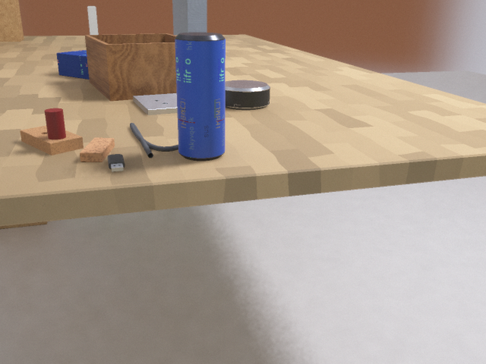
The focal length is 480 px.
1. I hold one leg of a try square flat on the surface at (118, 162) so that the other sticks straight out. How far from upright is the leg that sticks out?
6°.
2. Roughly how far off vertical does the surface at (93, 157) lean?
0°.
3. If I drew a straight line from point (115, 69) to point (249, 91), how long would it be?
232mm.
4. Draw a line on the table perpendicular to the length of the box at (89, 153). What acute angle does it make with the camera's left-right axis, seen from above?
1°.
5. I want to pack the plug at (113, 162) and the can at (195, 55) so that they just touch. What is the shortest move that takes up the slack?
62mm.
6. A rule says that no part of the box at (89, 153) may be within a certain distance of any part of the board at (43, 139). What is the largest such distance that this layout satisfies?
12mm.
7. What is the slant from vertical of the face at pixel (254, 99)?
0°.
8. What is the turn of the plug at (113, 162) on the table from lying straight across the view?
73°.
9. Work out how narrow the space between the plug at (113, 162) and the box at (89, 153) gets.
5mm.
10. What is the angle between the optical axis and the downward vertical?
69°.
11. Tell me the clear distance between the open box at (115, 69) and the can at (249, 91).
73mm.
